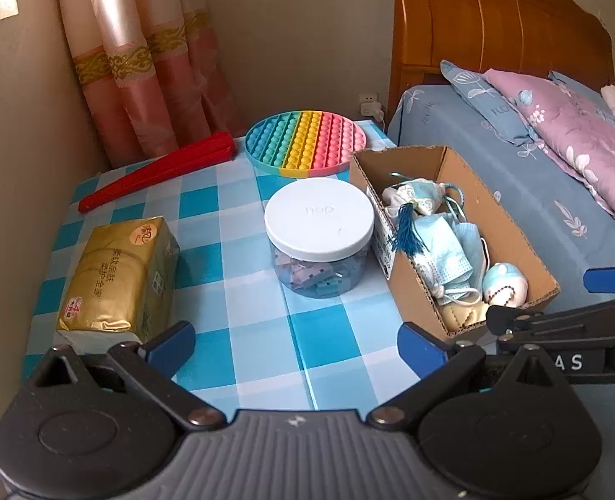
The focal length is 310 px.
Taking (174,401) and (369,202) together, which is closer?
(174,401)

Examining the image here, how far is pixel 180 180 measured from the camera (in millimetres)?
442

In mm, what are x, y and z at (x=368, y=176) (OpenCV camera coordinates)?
(73, -87, 360)

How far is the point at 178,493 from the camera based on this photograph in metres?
0.035

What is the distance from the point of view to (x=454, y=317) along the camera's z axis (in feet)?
0.787

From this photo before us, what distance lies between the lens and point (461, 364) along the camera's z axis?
7.8 centimetres

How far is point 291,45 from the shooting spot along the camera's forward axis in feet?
3.196

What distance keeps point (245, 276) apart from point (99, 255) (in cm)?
15.6

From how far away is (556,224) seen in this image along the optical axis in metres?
0.514

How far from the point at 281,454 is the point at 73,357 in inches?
2.74

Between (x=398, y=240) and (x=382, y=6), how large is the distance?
113.6cm

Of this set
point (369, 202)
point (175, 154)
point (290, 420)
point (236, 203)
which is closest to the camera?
point (290, 420)

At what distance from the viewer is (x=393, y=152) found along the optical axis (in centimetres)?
34.5

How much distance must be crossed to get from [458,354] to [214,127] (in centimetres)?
83.0

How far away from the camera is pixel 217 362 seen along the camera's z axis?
259 millimetres

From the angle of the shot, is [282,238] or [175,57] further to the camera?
[175,57]

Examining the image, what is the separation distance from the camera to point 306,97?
3.760 feet

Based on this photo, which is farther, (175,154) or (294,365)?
(175,154)

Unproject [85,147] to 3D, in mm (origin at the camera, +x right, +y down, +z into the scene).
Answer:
(-451, -211, 495)

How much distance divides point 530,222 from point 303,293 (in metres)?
0.586

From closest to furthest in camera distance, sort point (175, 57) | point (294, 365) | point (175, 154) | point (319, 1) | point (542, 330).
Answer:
point (542, 330), point (294, 365), point (175, 154), point (175, 57), point (319, 1)

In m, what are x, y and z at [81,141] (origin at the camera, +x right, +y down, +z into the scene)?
(-0.451, -0.219, 0.478)

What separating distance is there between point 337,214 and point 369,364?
13.5 cm
